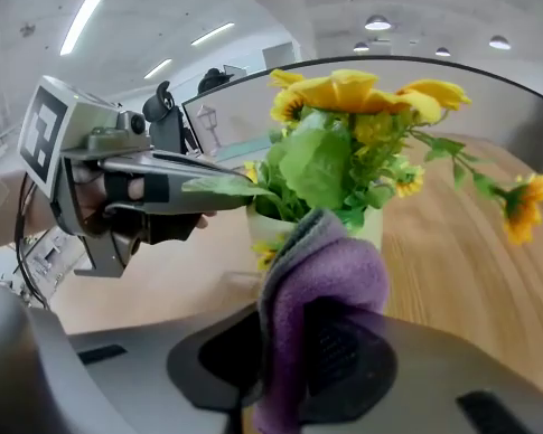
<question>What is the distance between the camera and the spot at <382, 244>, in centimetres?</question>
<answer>16.0 cm</answer>
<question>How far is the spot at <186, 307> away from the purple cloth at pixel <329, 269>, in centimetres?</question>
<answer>16.1 cm</answer>
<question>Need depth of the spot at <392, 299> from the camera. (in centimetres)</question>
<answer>11.6 cm</answer>
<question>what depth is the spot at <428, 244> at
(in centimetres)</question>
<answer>13.9 cm</answer>
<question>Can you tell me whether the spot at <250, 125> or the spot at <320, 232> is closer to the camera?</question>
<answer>the spot at <320, 232></answer>
